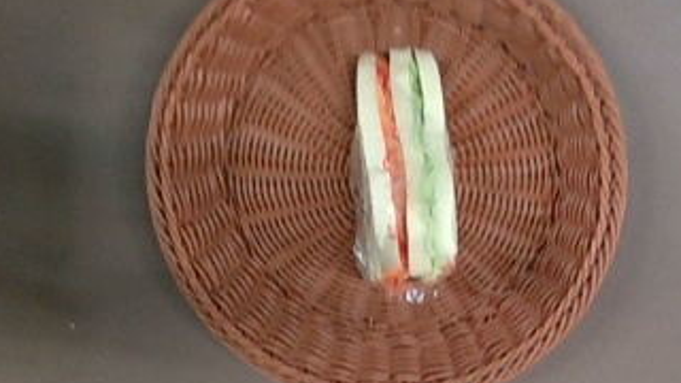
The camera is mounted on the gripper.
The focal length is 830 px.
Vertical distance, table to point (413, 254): 11.4 centimeters
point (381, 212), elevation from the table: 10.9 centimeters
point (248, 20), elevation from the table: 3.5 centimeters
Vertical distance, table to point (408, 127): 8.3 centimeters
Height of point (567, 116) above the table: 2.6 centimeters
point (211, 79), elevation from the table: 3.1 centimeters
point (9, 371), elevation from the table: 0.0 centimeters
